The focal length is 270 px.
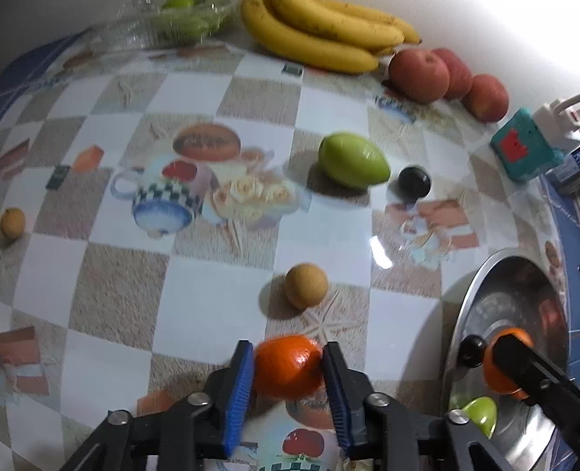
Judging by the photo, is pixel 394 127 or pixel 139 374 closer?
pixel 139 374

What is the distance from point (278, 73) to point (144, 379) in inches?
11.41

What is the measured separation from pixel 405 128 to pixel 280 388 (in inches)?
10.39

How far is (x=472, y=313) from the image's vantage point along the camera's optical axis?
7.33 inches

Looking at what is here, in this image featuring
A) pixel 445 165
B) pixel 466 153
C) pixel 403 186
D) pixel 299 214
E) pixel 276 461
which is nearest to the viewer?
pixel 276 461

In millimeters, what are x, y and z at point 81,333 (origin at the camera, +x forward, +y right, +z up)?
(129, -137, -58)

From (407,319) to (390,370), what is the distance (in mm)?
39

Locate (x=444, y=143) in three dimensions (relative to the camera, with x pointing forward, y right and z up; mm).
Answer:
(259, 173, 110)

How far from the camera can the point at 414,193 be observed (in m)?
0.206

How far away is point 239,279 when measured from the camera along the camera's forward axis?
6.46 inches

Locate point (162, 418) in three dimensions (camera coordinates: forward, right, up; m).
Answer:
(0.057, -0.037, -0.051)

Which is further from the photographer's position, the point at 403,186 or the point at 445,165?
the point at 445,165

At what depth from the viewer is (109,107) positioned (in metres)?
0.199

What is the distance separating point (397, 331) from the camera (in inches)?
6.68

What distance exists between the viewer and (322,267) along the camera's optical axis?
177 millimetres

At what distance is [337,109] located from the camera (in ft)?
0.780

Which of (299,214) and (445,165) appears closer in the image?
(299,214)

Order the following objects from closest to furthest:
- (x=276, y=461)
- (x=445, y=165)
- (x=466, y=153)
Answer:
(x=276, y=461)
(x=445, y=165)
(x=466, y=153)

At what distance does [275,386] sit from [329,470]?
0.090 meters

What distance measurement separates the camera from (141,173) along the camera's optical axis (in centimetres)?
17.9

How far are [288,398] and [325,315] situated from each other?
64 millimetres

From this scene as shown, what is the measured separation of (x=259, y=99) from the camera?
0.225 m

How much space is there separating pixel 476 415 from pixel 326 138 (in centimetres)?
22.9
